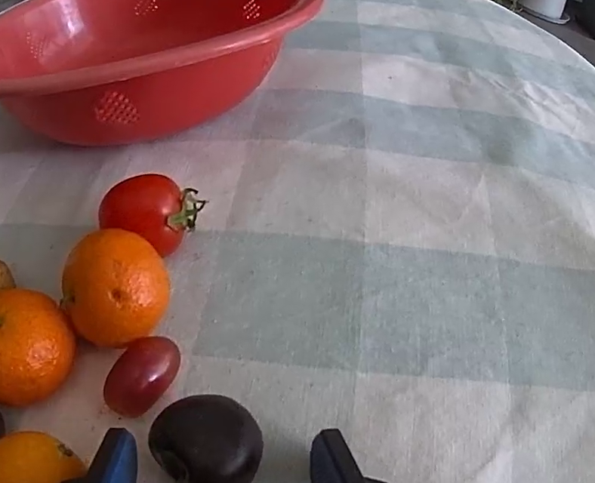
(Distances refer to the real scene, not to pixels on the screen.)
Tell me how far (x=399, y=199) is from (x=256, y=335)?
0.085 m

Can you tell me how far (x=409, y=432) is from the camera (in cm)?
12.7

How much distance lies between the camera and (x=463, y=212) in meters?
0.186

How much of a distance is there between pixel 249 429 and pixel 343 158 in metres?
0.131

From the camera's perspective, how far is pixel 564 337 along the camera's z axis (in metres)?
0.149

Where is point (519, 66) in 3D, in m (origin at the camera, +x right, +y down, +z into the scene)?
(0.159, -0.128, 0.286)

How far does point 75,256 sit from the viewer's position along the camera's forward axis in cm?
13.0

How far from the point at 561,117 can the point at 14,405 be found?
313mm

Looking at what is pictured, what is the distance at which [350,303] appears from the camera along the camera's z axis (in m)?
0.157

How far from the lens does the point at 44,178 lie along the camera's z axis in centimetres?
20.1

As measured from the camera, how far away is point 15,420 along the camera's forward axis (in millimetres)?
123

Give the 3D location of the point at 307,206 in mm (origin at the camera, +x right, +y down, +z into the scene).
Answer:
(4, -14, 186)

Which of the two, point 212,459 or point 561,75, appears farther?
point 561,75

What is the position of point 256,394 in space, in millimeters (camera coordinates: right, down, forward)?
(-12, 46, 135)

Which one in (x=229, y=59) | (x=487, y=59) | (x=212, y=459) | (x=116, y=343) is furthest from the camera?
(x=487, y=59)

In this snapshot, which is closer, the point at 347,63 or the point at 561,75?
the point at 347,63

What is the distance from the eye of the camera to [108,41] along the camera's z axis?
0.276 meters

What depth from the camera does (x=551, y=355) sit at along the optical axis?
14.5 cm

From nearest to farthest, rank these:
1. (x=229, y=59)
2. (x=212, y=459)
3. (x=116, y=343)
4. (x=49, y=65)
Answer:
(x=212, y=459)
(x=116, y=343)
(x=229, y=59)
(x=49, y=65)

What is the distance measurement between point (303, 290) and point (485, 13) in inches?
13.53

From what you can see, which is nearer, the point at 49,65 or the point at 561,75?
the point at 49,65

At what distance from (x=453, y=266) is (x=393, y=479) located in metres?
0.083

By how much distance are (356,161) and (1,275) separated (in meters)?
0.151
